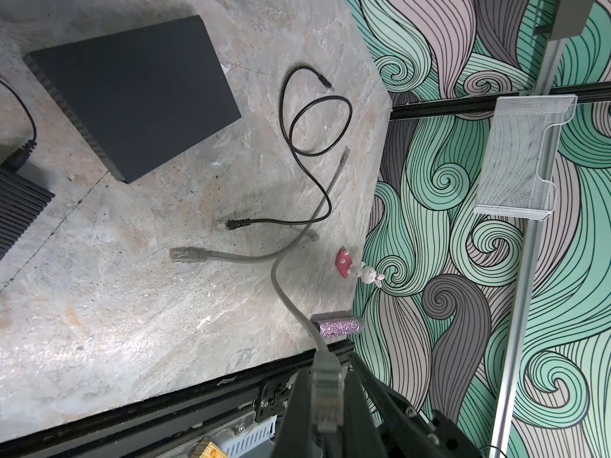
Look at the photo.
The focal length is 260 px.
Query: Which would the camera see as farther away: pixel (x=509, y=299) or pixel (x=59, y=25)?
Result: I think pixel (x=509, y=299).
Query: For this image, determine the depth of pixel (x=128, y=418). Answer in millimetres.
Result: Somewhere near 308 mm.
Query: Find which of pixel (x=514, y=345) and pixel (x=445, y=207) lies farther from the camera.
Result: Looks like pixel (x=445, y=207).
